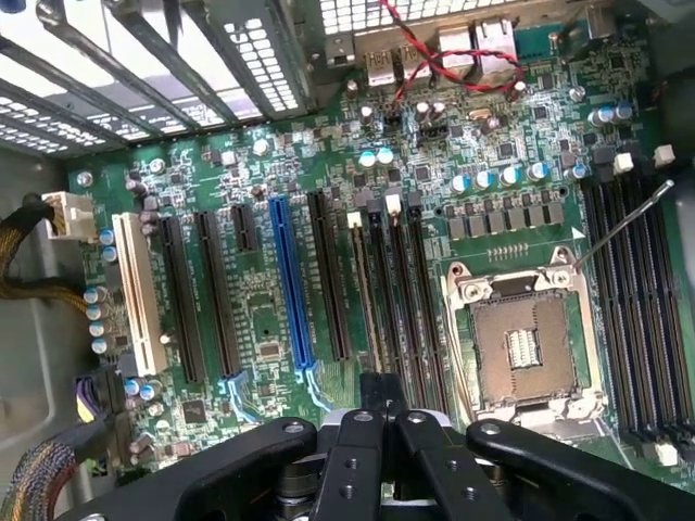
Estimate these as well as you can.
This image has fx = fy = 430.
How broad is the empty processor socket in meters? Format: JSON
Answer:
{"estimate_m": 0.05}
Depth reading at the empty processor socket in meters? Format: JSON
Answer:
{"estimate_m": 0.23}
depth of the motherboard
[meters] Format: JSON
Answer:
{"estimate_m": 0.23}
